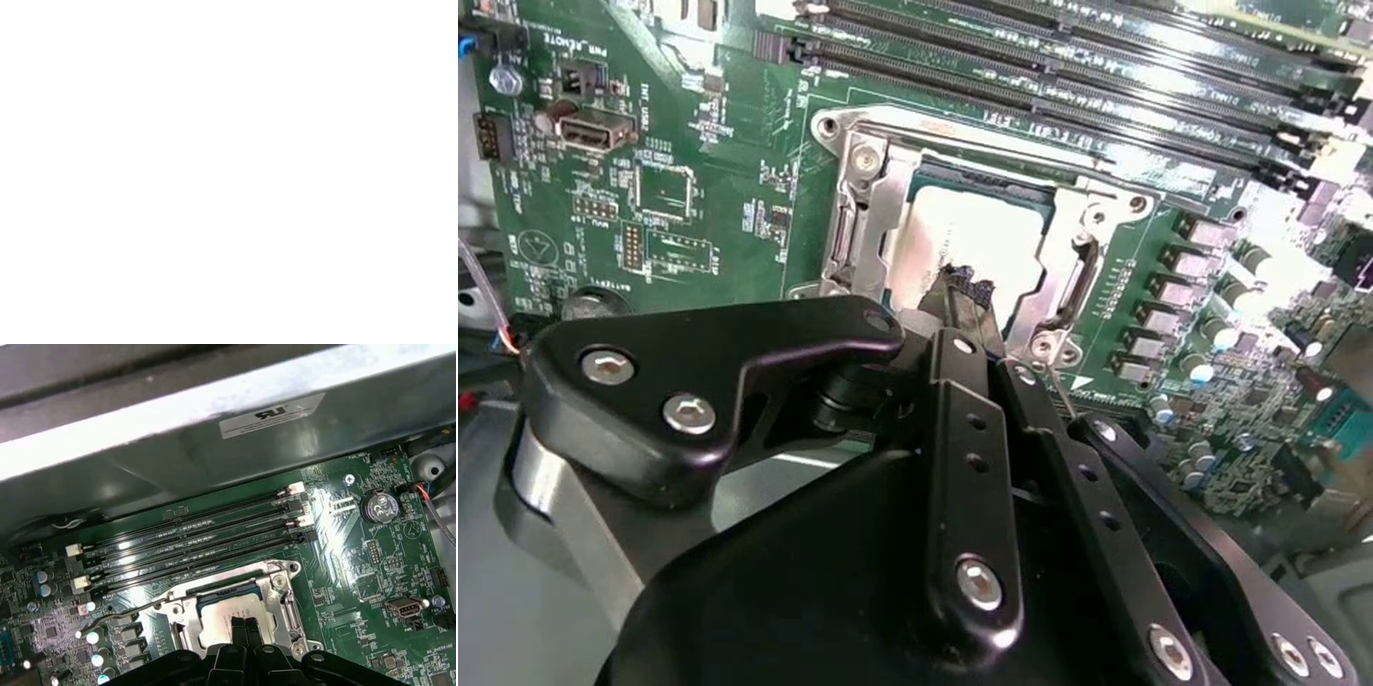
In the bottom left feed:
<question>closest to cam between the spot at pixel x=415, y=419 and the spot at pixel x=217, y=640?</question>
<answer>The spot at pixel x=415, y=419</answer>
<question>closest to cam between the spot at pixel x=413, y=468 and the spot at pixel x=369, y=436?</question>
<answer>The spot at pixel x=369, y=436</answer>
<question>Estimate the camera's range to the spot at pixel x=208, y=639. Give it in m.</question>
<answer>~0.180 m</answer>
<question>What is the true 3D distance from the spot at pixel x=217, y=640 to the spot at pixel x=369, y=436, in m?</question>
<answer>~0.156 m</answer>
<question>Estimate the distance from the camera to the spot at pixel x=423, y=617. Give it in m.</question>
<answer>~0.187 m</answer>
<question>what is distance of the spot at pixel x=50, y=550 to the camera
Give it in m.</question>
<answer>~0.190 m</answer>
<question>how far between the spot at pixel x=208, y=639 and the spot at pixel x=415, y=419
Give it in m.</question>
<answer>~0.175 m</answer>
